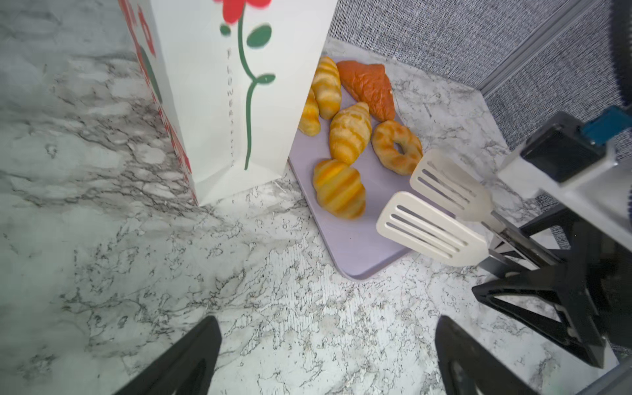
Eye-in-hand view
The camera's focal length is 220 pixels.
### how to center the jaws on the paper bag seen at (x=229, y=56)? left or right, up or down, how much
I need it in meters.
0.059 meters left, then 0.102 meters up

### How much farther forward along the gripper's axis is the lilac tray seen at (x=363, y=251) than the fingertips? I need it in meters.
0.189 meters

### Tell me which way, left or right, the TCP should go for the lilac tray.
Right

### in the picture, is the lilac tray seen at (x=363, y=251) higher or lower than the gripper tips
Higher

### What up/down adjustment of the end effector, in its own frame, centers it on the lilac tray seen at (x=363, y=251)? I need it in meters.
0.111 meters down

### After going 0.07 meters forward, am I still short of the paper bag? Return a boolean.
True

